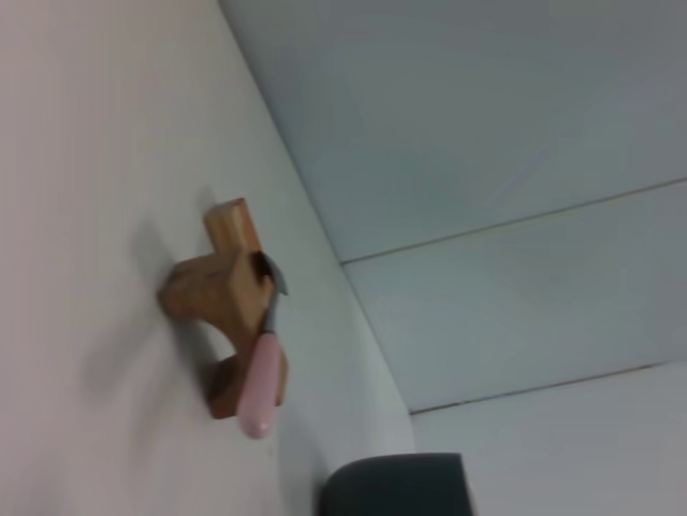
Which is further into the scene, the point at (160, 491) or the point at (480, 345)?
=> point at (480, 345)
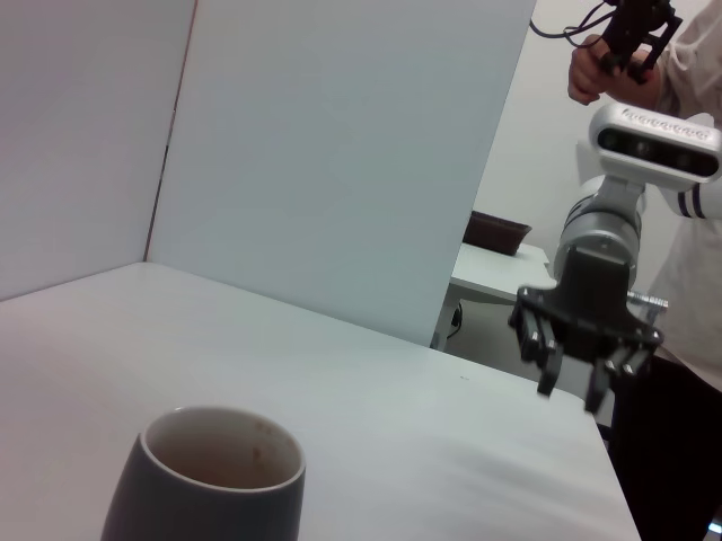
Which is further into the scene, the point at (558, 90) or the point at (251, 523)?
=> point at (558, 90)
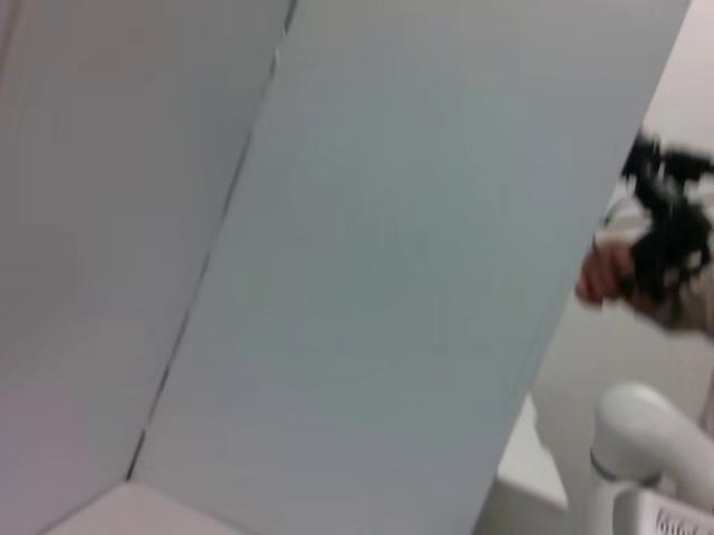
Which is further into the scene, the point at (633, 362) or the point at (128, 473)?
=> point at (633, 362)
